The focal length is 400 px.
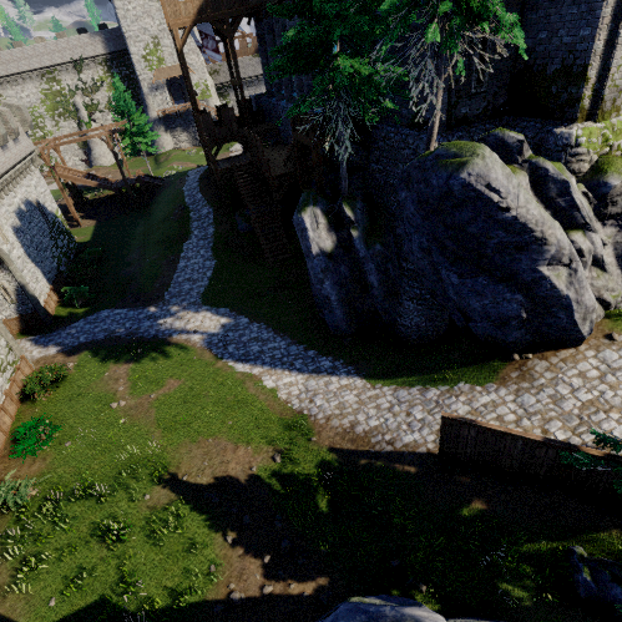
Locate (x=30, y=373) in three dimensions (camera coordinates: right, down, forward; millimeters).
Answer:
(-15328, 3436, 20487)

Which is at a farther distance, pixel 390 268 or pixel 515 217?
pixel 390 268

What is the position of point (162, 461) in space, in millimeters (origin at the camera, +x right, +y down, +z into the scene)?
(-5795, 5897, 14799)

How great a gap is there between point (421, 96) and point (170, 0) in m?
22.7

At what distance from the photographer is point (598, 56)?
1305 centimetres

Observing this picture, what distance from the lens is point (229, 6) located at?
29.5 metres

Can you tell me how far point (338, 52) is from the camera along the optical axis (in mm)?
14443

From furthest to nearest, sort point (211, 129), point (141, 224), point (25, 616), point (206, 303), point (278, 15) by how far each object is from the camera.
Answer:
1. point (141, 224)
2. point (211, 129)
3. point (206, 303)
4. point (278, 15)
5. point (25, 616)

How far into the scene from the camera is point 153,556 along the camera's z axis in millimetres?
11627

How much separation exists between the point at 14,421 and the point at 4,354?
365 centimetres

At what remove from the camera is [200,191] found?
3463 centimetres

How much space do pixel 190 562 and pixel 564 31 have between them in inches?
786

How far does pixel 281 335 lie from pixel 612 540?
14.4 meters

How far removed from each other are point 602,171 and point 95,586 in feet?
65.9

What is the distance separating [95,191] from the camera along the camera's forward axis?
4781 cm

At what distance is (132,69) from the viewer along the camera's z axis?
58824 mm

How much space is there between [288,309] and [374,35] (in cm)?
1277

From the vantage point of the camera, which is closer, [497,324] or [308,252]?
[497,324]

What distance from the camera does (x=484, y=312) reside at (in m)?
13.6

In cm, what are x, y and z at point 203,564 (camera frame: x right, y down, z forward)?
(-323, 760, 1131)

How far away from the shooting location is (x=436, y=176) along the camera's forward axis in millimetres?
12173

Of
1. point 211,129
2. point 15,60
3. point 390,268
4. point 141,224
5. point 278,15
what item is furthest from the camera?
point 15,60

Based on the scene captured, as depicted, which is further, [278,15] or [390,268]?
[390,268]
